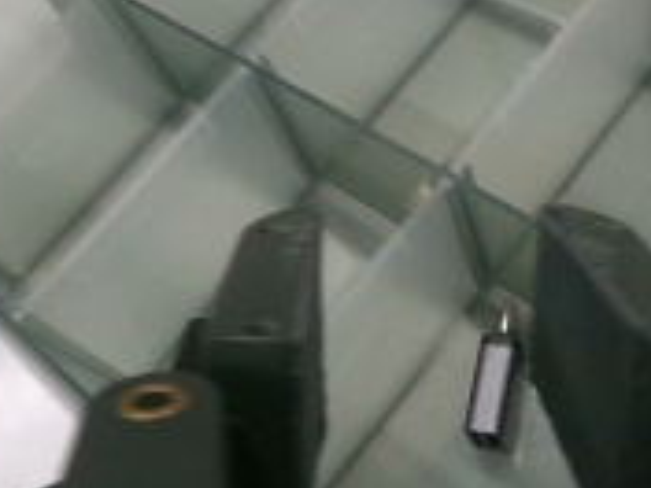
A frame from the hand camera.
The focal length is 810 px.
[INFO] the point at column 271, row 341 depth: 7.4cm
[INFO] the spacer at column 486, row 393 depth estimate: 13.7cm
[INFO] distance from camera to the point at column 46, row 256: 20.3cm
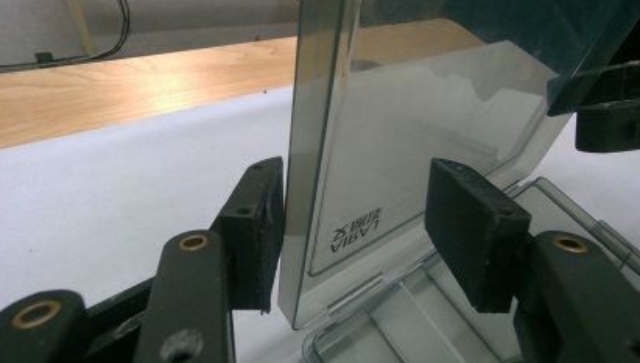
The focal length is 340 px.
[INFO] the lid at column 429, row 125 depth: 12.2cm
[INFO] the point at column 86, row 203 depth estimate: 18.3cm
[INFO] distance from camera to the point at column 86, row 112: 24.9cm
